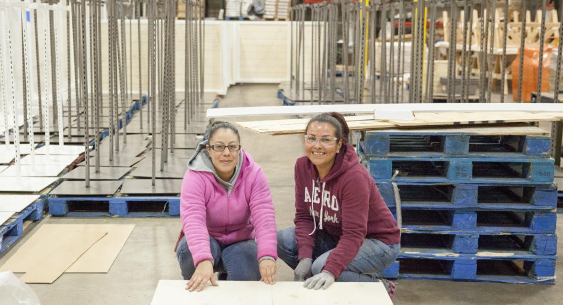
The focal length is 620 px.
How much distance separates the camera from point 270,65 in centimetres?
1683

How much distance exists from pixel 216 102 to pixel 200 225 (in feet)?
25.7

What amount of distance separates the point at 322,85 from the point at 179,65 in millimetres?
2889

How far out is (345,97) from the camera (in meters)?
9.72

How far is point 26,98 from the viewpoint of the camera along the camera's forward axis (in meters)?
7.30

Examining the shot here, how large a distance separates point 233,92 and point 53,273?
11.1 metres

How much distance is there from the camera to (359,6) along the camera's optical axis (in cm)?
961

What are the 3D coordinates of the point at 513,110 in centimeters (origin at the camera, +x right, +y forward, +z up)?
(168, 453, 30)

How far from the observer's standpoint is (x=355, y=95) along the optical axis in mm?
8633

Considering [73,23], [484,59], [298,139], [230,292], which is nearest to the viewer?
[230,292]

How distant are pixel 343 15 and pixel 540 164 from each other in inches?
221

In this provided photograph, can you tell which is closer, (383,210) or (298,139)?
(383,210)

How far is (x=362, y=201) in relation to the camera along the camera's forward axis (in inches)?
124

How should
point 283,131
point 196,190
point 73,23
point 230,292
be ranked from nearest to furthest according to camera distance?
point 230,292 < point 196,190 < point 283,131 < point 73,23

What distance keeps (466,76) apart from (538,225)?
15.0ft

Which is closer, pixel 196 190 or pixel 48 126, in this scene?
pixel 196 190

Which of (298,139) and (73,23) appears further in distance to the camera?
(298,139)

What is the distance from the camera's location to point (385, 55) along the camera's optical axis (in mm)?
8859

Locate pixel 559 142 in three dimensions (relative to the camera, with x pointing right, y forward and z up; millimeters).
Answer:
(2814, 6324, 99)

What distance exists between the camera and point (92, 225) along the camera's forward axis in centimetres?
516

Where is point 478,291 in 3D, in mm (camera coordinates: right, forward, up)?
(1233, 3906, -867)

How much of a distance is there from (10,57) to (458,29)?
1495 centimetres

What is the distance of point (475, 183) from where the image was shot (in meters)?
3.86
